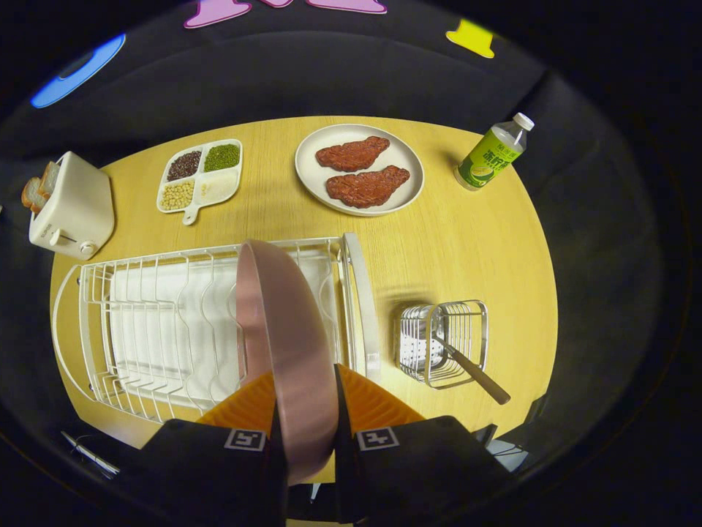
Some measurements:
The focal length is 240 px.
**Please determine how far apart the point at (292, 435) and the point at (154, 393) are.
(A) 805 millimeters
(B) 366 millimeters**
B

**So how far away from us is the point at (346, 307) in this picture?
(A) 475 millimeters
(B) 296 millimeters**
B

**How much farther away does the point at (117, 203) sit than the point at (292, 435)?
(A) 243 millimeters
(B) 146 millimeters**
A

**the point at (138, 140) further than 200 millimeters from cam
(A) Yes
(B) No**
A

